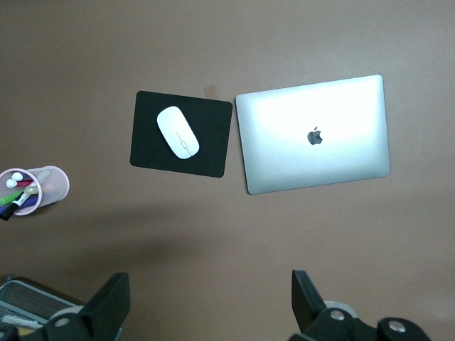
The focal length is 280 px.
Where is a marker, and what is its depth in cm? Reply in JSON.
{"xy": [11, 184], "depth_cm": 48.3}
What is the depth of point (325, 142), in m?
0.57
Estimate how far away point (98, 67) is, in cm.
57.8
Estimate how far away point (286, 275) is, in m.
0.61
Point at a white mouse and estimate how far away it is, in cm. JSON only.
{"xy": [178, 133], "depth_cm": 56.3}
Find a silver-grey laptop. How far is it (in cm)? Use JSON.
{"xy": [315, 134], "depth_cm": 57.1}
